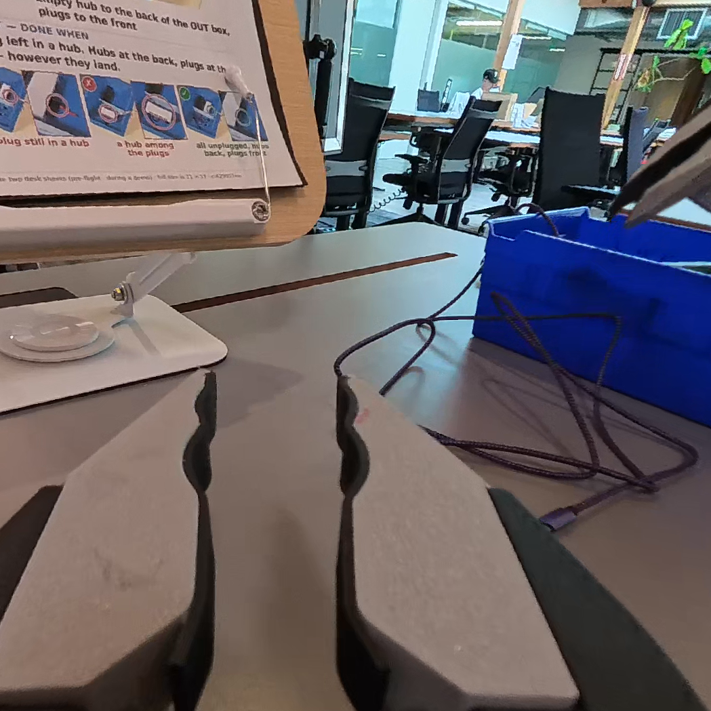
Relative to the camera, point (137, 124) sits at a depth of 30.8 cm.
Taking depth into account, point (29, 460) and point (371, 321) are 34.2 cm apart.
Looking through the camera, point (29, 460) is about 26.7 cm away.
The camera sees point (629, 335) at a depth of 45.2 cm.
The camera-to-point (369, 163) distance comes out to 345.2 cm.
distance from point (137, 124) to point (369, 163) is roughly 329.3 cm
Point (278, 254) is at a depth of 72.0 cm.
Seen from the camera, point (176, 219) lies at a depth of 29.6 cm.
